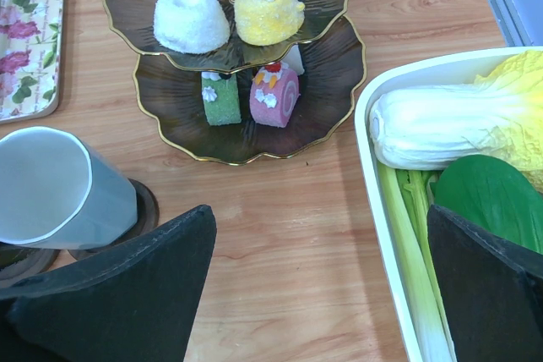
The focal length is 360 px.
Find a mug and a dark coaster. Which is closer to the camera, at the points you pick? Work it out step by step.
Mug: pixel (51, 197), depth ≈ 28.3 cm
Dark coaster: pixel (148, 208), depth ≈ 35.7 cm
Depths: 28.3 < 35.7
Closer: mug
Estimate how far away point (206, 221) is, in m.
0.140
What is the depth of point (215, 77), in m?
0.355
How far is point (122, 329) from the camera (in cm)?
8.2
